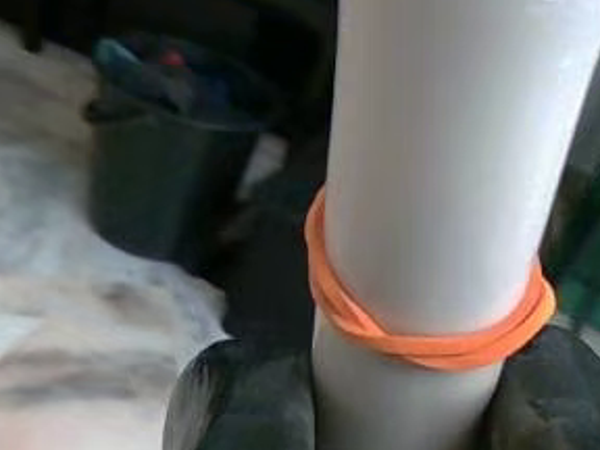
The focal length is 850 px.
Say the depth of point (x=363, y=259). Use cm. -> 7.4 cm
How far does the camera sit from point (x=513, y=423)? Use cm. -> 7.9 cm
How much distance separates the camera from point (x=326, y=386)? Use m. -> 0.085 m
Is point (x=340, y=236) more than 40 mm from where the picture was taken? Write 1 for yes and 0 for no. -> 1
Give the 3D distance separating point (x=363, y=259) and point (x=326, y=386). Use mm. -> 17 mm
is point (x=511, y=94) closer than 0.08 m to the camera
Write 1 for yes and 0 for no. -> 1
